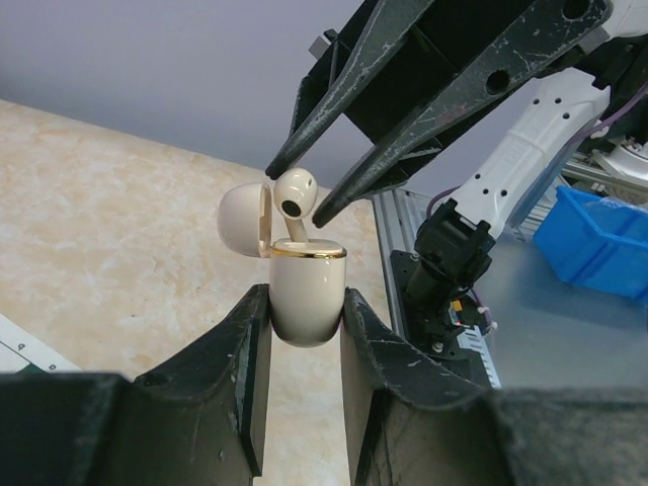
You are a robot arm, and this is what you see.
Q1. Can you see whether the surface at (16,195) or the surface at (53,366) is farther from the camera?
A1. Ranking the surface at (16,195) and the surface at (53,366) by depth, the farther comes out as the surface at (16,195).

Q2. Does the surface at (511,295) lie farther from the camera than the surface at (433,88)?
A2. Yep

Q3. Which of these is closer to the viewer: the surface at (538,46) or the surface at (197,84)?
A3. Looking at the surface at (538,46) and the surface at (197,84), the camera sits closer to the surface at (538,46).

Q4. I'm checking: the surface at (533,323) further than 0.4 metres from the camera?
A4. Yep

Q5. Taking depth into account, what's the distance between the surface at (533,323) and the surface at (538,46)?
A5. The surface at (533,323) and the surface at (538,46) are 0.593 metres apart.

Q6. Give an estimate of the distance between the surface at (511,295) and the surface at (197,84).
A6. The Euclidean distance from the surface at (511,295) to the surface at (197,84) measures 0.625 metres.

Q7. dist the surface at (433,88) to the surface at (16,195)?
A7. In the real scene, the surface at (433,88) and the surface at (16,195) are separated by 0.557 metres, point to point.

